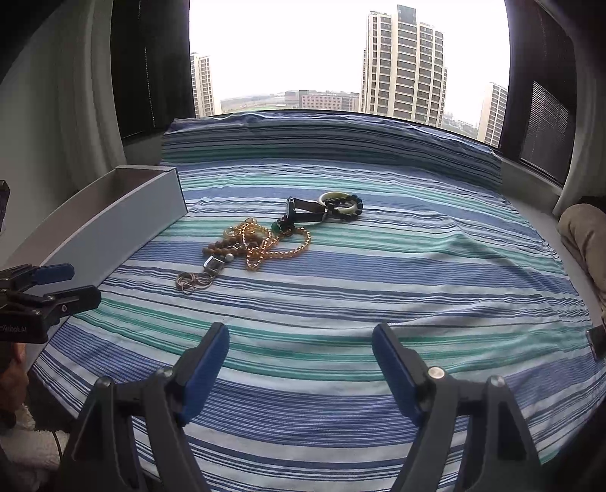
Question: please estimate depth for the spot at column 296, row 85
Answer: I'd estimate 71 cm.

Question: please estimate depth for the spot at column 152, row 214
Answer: I'd estimate 35 cm.

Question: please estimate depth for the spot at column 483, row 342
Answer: I'd estimate 21 cm.

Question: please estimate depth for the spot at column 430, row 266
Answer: I'd estimate 31 cm.

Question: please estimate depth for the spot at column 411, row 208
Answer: I'd estimate 43 cm.

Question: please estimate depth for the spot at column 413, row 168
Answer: I'd estimate 60 cm.

